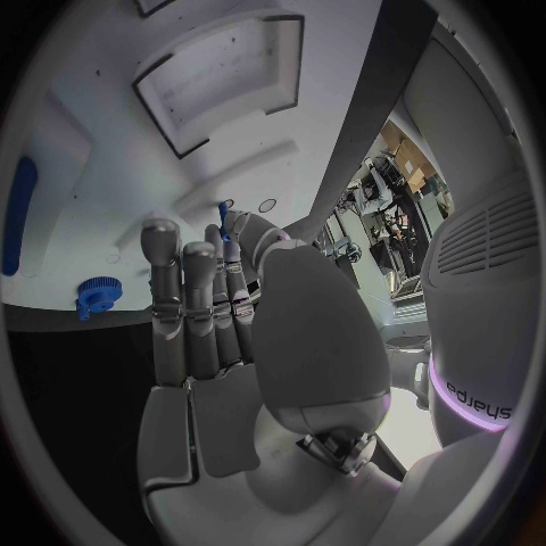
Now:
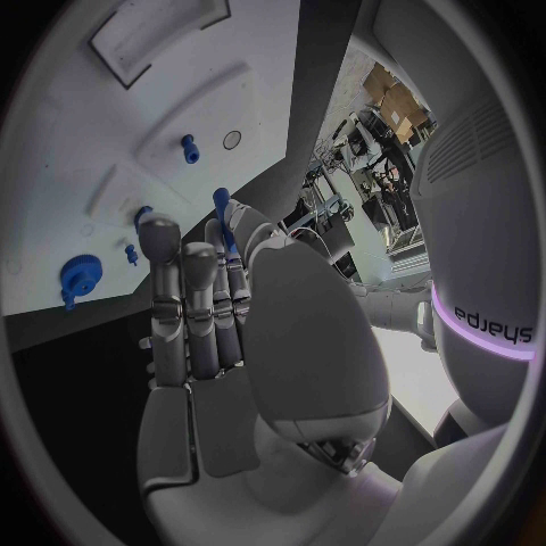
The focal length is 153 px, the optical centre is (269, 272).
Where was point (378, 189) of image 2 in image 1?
[386, 235]
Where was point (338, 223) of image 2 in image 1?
[345, 265]
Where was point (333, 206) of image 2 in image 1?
[342, 248]
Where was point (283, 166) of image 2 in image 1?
[305, 221]
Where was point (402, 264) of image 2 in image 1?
[404, 310]
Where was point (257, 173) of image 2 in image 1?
[281, 228]
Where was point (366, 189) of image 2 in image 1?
[375, 233]
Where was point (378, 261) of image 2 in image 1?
[381, 304]
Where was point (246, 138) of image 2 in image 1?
[280, 204]
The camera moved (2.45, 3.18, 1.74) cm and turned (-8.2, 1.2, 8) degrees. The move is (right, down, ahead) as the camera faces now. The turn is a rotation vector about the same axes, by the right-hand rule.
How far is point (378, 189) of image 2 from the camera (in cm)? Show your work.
Match in image 1: (386, 235)
Lens distortion: too large to triangulate
Depth ~ 215.6 cm
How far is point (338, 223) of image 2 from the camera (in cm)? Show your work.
Match in image 1: (345, 265)
Lens distortion: too large to triangulate
Depth ~ 139.7 cm
